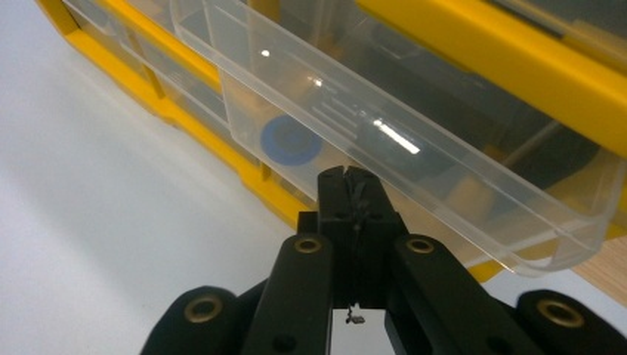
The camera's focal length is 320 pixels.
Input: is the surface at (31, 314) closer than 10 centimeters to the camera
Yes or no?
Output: No.
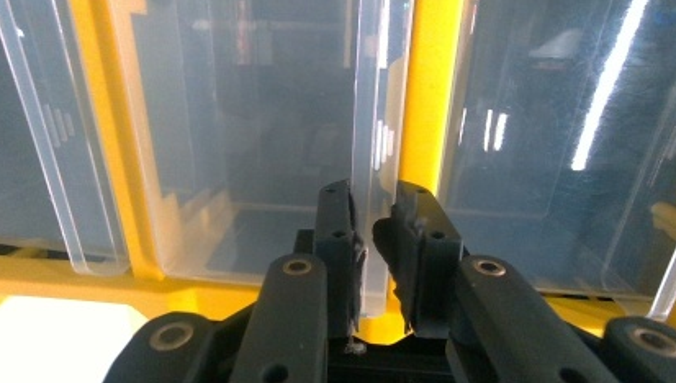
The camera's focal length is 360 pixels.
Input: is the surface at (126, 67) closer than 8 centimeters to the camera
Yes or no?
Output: No.
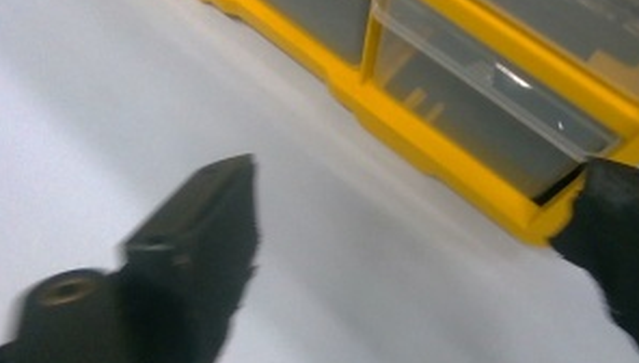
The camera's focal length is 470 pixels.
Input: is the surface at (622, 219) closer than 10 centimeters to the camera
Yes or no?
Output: Yes.
